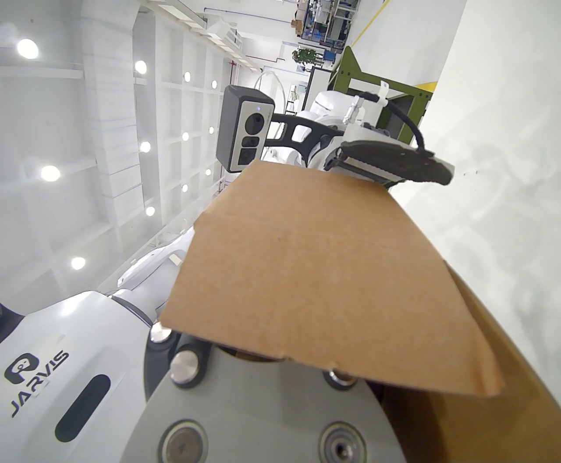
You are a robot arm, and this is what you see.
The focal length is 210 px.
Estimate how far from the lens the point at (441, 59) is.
Maybe 1.172 metres.
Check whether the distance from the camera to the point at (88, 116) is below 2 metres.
No.
